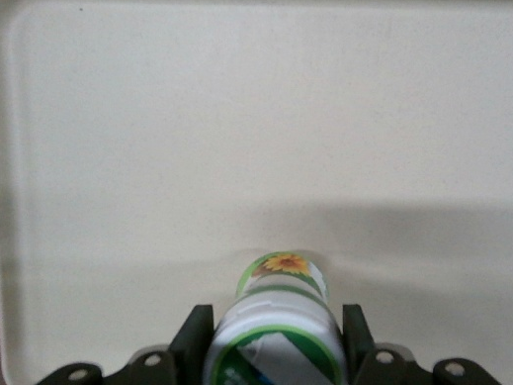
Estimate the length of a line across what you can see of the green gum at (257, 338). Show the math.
Real span ≈ 4.5 cm
Edges: (213, 338), (339, 338)
Span in pixels = 339 − 213 = 126 px
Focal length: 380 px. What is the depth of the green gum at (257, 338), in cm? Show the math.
Distance = focal length × real span ÷ span in pixels = 380 × 4.5 ÷ 126 = 13.6 cm
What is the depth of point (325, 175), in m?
0.229
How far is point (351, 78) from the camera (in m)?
0.222
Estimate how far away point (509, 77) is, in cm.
21.8
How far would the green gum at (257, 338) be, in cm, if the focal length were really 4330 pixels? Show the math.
Distance = focal length × real span ÷ span in pixels = 4330 × 4.5 ÷ 126 = 154.6 cm
